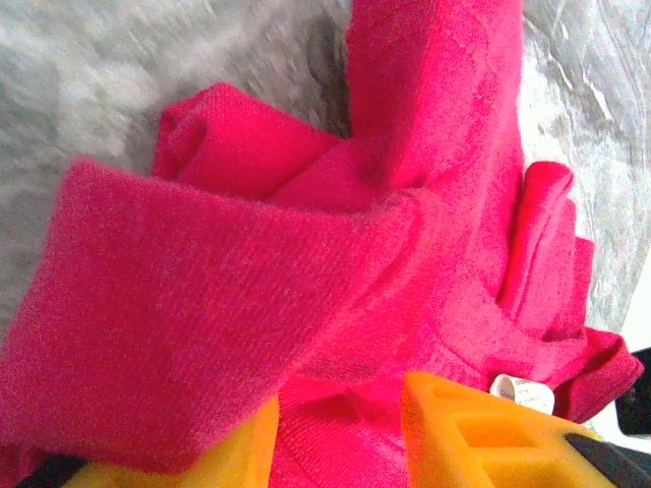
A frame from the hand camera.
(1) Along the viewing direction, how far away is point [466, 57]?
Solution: about 3.7 in
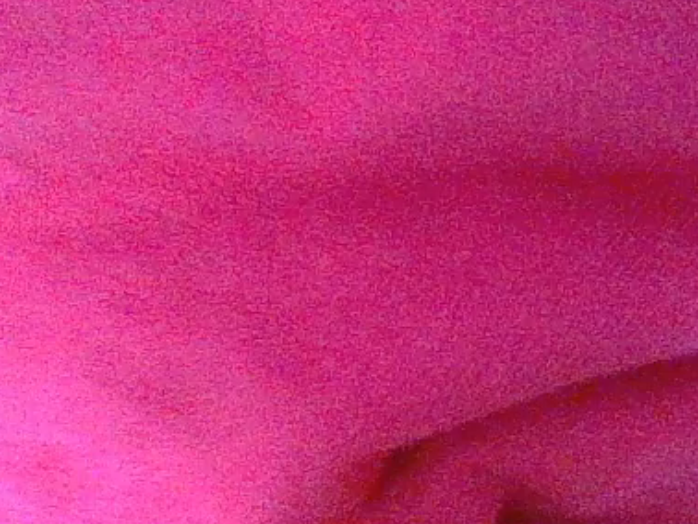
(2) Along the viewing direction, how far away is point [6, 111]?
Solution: about 3.3 in
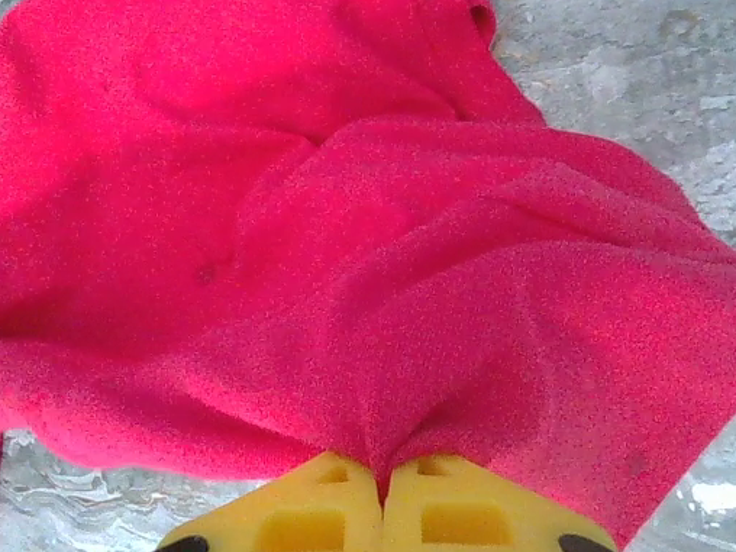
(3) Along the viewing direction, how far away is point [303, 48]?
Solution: about 9.7 in
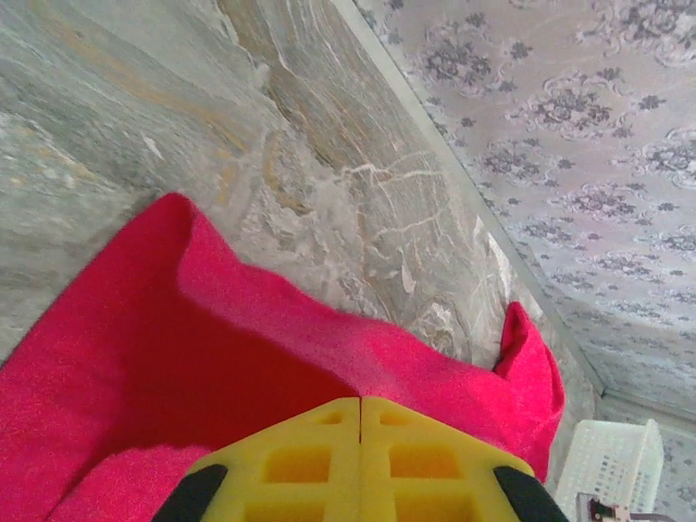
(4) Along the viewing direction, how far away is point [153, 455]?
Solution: about 8.2 in
